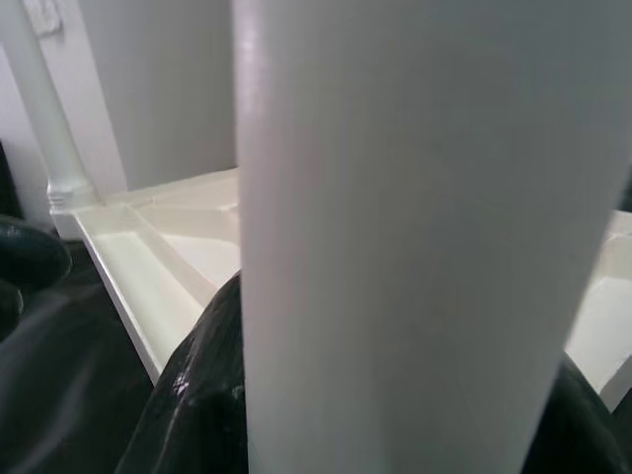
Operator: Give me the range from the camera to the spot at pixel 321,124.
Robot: ~4.6 centimeters
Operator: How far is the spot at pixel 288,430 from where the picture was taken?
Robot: ~5.6 centimeters
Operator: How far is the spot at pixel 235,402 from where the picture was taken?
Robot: ~5.8 centimeters
